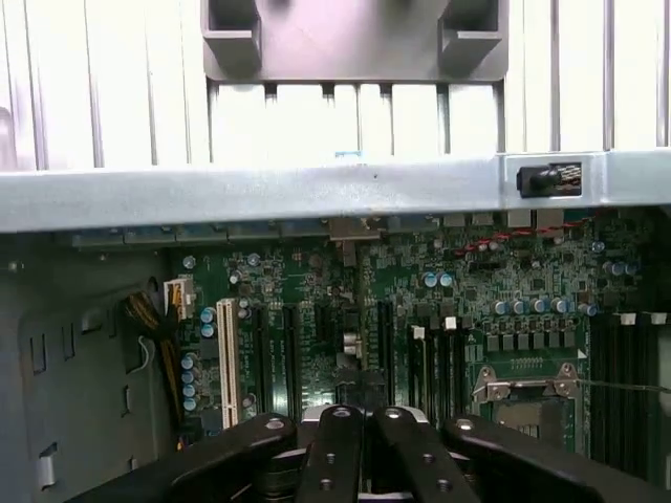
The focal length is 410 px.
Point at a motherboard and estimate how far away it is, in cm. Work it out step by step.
Location: (446, 314)
Endpoints: (179, 337), (591, 331)
Size in pixels = sqrt((591 - 179)^2 + (337 - 331)^2) = 412 px
True size: about 27.5 cm
Depth = focal length * true size / size in pixels = 410 * 27.5 / 412 = 27.4 cm
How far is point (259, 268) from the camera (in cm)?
26.9
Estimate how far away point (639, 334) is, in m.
0.272
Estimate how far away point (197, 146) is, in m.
0.281
